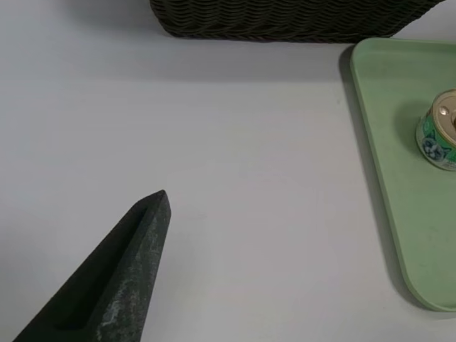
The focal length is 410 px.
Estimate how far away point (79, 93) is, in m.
0.321
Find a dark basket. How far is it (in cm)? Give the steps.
Pixel: (291, 16)
Endpoints: (156, 16), (420, 16)
Size in the image = 420 - 156 = 264 px
Physical size ~ 23.4 cm
Depth = focal length * physical size / size in the image = 410 * 23.4 / 264 = 36.3 cm
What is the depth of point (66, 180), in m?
0.290
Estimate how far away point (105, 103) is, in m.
0.322
